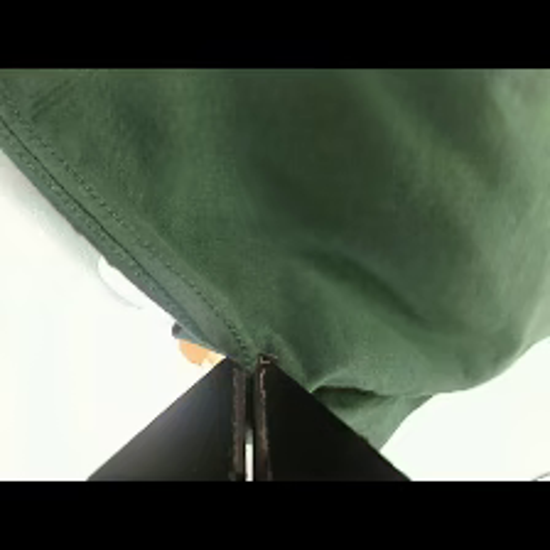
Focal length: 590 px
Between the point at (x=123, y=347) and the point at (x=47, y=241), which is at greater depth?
That's the point at (x=123, y=347).
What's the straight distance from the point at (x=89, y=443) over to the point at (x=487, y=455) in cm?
They're about 33.4 centimetres apart.
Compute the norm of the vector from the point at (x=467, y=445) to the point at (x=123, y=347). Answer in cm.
Best guess: 30.1 centimetres.
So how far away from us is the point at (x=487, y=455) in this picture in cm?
I'd estimate 44.8 centimetres.
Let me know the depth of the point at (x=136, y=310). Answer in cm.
I'd estimate 20.9 centimetres.
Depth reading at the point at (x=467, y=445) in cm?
It's 42.0 centimetres away.
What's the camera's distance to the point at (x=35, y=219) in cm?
Somewhere near 17.4 centimetres.
